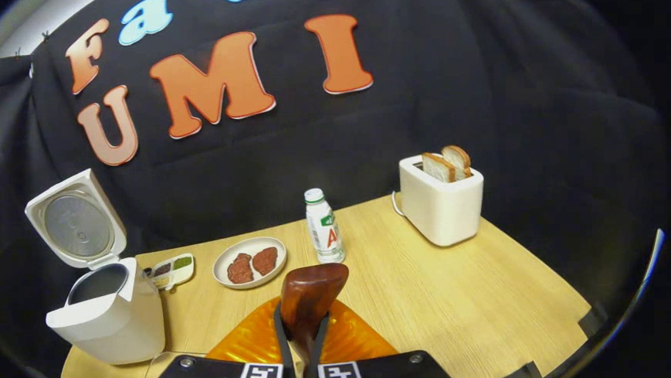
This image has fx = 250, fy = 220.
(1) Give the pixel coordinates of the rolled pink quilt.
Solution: Can't see any rolled pink quilt.
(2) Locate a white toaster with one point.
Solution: x=441, y=200
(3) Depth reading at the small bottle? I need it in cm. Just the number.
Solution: 48.9
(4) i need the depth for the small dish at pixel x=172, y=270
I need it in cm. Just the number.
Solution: 58.8
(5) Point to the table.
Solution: x=458, y=290
